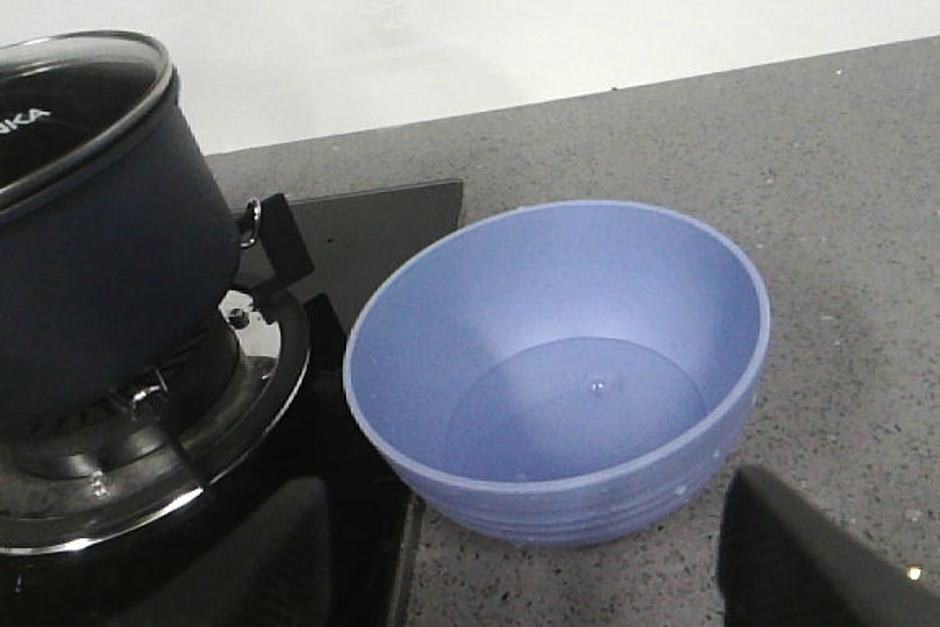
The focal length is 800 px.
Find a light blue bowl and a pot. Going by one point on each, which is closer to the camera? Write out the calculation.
Light blue bowl: pixel (552, 373), depth ≈ 34.8 cm
Pot: pixel (118, 228), depth ≈ 28.0 cm
Compare the depths: 28.0 < 34.8
Answer: pot
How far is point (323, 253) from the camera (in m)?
0.47
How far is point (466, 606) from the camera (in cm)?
28.4
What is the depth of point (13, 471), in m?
0.36
